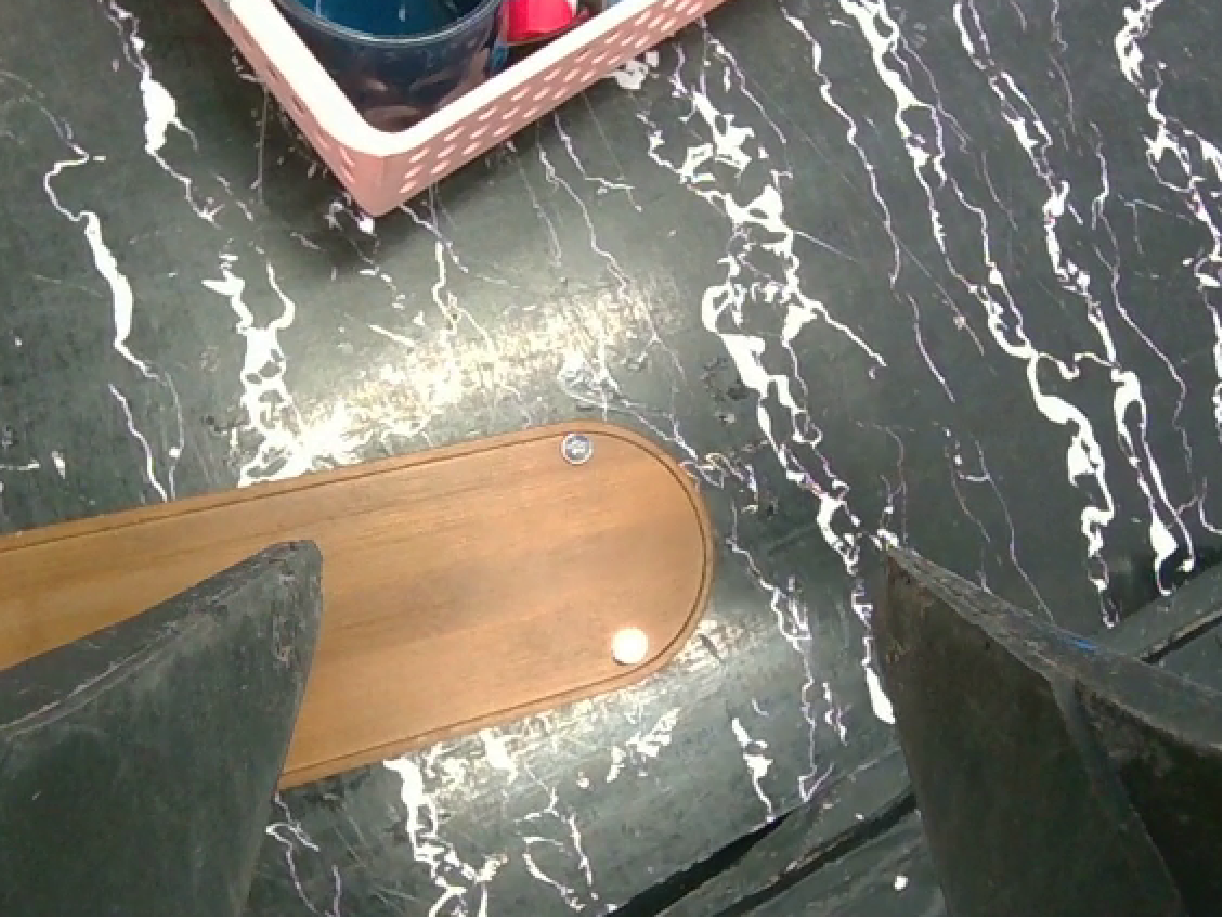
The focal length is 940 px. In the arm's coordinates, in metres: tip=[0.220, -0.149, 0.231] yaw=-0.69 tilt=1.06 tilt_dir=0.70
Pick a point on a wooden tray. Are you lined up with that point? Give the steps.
Wooden tray: at (505, 551)
Going straight down, the gripper lands at: (434, 587)
Error right in the image ≈ 0.025 m
Error up in the image ≈ 0.013 m
Image right, in the arm's axes = (cos(yaw), sin(yaw)) = (cos(-0.69), sin(-0.69)) = (0.771, -0.637)
Image up, in the arm's axes = (-sin(yaw), cos(yaw)) = (0.637, 0.771)
Move = error right × image right + error up × image up = 0.025 × (0.771, -0.637) + 0.013 × (0.637, 0.771) = (0.028, -0.006) m
Goal = tip + move = (0.220, -0.149) + (0.028, -0.006) = (0.248, -0.155) m
Length of the move = √(0.028² + (-0.006)²) = 0.029 m
Lined up (within 0.02 m)? 0.029 ≥ 0.02, so no
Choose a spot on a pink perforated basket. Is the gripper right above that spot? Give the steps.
Pink perforated basket: at (384, 165)
Going straight down, the gripper lands at: (434, 587)
Error right in the image ≈ -0.027 m
Error up in the image ≈ 0.130 m
Image right, in the arm's axes = (cos(yaw), sin(yaw)) = (cos(-0.69), sin(-0.69)) = (0.771, -0.637)
Image up, in the arm's axes = (-sin(yaw), cos(yaw)) = (0.637, 0.771)
Move = error right × image right + error up × image up = -0.027 × (0.771, -0.637) + 0.130 × (0.637, 0.771) = (0.062, 0.117) m
Goal = tip + move = (0.220, -0.149) + (0.062, 0.117) = (0.282, -0.032) m
Length of the move = √(0.062² + 0.117²) = 0.132 m
Lined up (within 0.02 m)? 0.132 ≥ 0.02, so no
